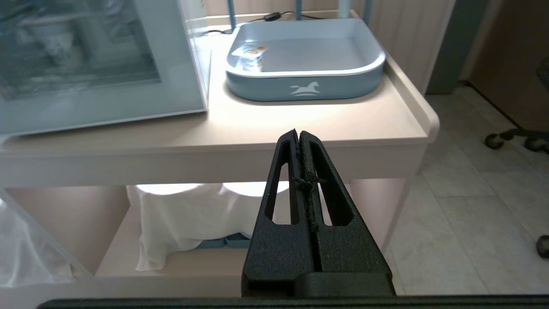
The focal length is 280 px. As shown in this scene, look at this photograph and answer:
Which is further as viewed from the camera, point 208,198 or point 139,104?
point 208,198

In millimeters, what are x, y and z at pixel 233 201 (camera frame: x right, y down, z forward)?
(-108, 113, 725)

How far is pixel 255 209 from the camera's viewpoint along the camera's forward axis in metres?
0.723

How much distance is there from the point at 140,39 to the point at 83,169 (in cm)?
26.3

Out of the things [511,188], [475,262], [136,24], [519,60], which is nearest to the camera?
[136,24]

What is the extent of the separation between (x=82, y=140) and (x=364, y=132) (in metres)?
0.494

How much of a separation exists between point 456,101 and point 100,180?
2274mm

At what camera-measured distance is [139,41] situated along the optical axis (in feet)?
1.412

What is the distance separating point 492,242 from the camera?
1288 mm

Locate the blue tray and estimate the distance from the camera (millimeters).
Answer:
[309,83], 534 millimeters

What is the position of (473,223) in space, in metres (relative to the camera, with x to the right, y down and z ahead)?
(0.952, 0.318, 1.352)

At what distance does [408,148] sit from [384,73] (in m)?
0.221

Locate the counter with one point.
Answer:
(300, 124)

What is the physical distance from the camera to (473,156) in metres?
1.649

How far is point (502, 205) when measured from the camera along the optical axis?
1.422m

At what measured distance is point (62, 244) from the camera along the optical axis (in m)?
0.719

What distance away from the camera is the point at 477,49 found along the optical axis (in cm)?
211.5

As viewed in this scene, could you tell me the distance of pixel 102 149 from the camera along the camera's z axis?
18.83 inches

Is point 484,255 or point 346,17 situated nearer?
point 346,17
